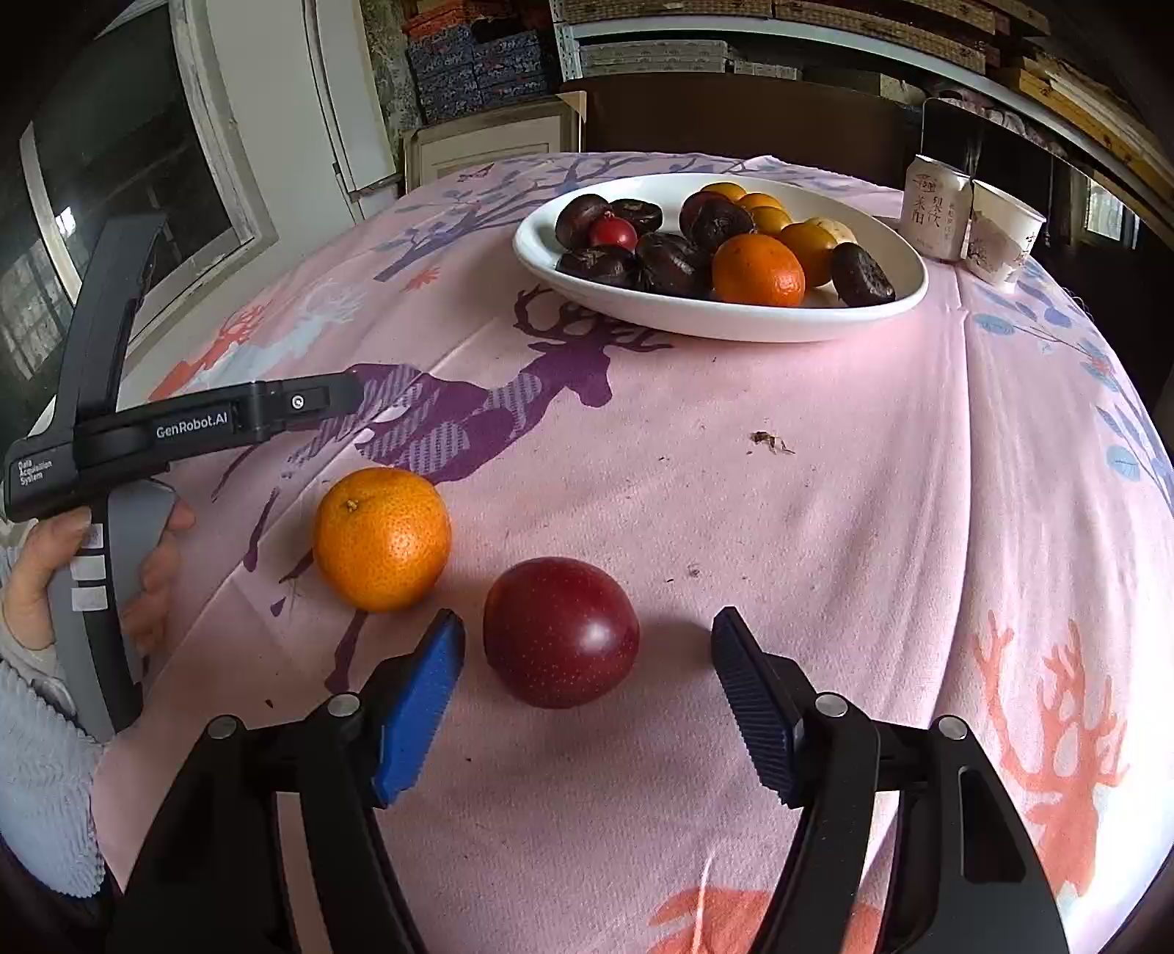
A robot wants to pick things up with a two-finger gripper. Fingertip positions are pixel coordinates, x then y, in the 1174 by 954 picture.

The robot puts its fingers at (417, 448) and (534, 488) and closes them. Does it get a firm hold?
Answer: No

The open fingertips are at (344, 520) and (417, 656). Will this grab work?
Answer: Yes

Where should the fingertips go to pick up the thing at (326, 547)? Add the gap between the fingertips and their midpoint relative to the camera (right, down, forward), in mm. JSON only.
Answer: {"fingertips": [[329, 625], [472, 493]], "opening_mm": 67, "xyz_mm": [-63, 19, 139]}

